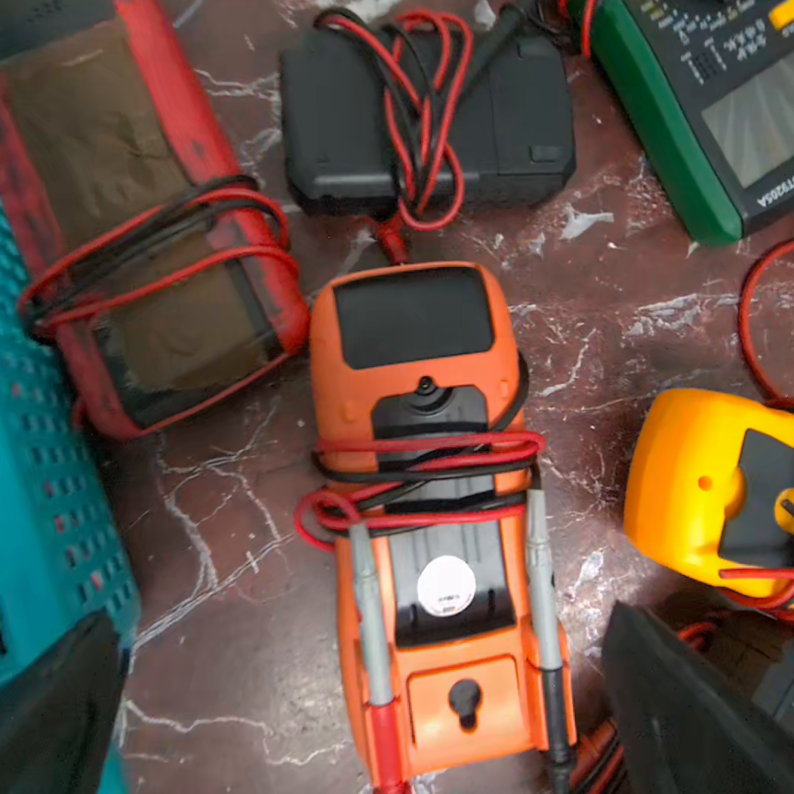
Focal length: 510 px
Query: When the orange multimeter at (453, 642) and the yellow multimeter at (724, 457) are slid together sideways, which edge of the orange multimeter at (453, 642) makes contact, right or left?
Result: right
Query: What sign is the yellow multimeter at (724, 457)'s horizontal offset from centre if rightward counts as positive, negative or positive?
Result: positive
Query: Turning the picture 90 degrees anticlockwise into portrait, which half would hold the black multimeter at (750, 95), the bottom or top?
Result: top
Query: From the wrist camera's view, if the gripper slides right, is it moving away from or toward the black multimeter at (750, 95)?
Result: toward
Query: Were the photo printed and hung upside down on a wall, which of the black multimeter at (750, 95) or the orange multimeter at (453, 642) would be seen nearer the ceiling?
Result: the orange multimeter
